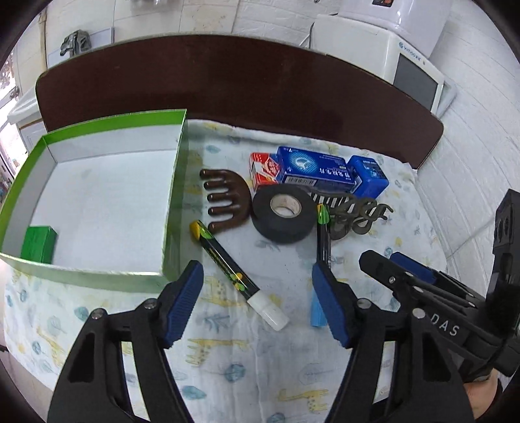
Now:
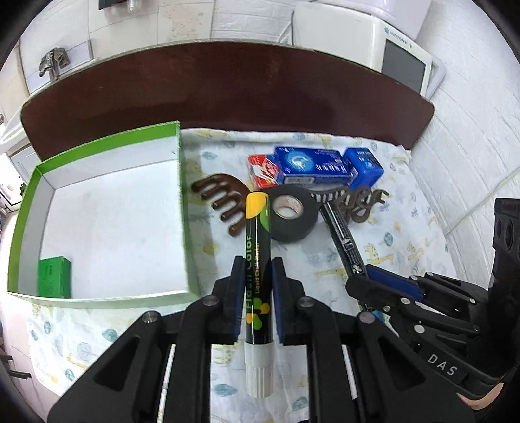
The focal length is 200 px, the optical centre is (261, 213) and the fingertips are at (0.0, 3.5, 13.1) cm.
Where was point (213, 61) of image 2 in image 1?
[227, 54]
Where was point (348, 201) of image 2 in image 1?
[352, 210]
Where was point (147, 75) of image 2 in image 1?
[162, 61]
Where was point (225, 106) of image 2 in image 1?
[234, 102]
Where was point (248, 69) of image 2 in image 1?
[261, 67]
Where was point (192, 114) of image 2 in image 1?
[201, 106]
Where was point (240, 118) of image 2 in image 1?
[248, 116]
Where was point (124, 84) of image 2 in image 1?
[139, 67]
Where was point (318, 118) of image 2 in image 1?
[326, 125]
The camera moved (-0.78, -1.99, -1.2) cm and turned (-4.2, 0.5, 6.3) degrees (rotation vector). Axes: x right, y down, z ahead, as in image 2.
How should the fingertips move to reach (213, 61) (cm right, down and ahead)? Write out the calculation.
Match in image 1: (227, 54)
Lens distortion: too large to triangulate
Estimated depth: about 18.5 cm
Right of the camera: about -5.8 cm
Down from the camera: about -18.4 cm
From the fingertips = (right, down, depth) - fingertips = (-5.8, -18.4, 18.5) - (0.0, 3.5, 13.1) = (-5.8, -21.9, 5.4) cm
Would the fingertips close on that exact spot? no
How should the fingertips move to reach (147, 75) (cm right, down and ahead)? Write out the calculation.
Match in image 1: (162, 61)
Lens distortion: too large to triangulate
Estimated depth: about 17.4 cm
Right of the camera: about -14.2 cm
Down from the camera: about -17.2 cm
From the fingertips = (right, down, depth) - fingertips = (-14.2, -17.2, 17.4) - (0.0, 3.5, 13.1) = (-14.2, -20.7, 4.3) cm
Would the fingertips close on that exact spot? no
